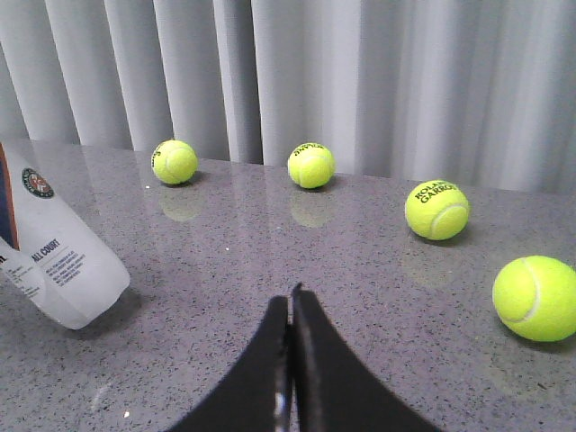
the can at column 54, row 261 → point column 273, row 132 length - 17.4 inches
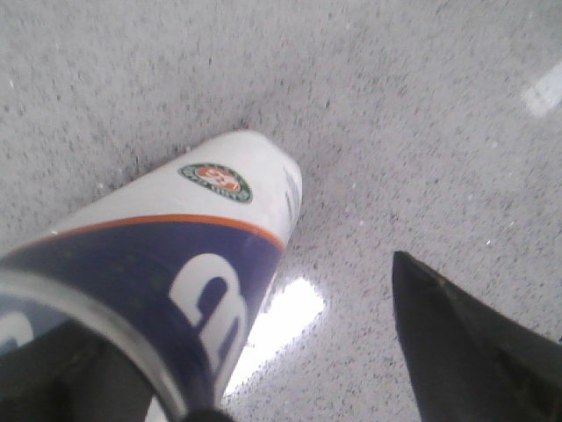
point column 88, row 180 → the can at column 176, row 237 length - 7.6 inches
